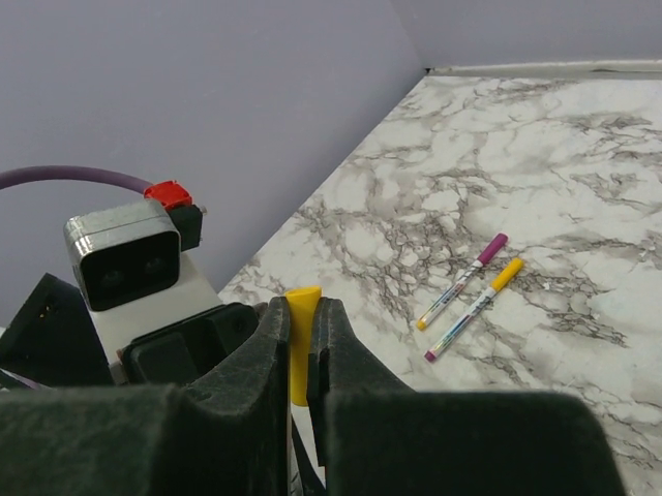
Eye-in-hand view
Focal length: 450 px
[INFO] the point at 588,364 depth from viewpoint: 374 mm
[INFO] estimated 3D distance, the point at 505,147 to the point at 539,359: 313 mm
[INFO] the point at 284,369 camera depth: 86 mm
[INFO] the point at 539,359 camera range: 399 mm
[INFO] the point at 112,104 distance from the point at 166,261: 537 mm
[INFO] depth to the point at 166,261: 199 mm
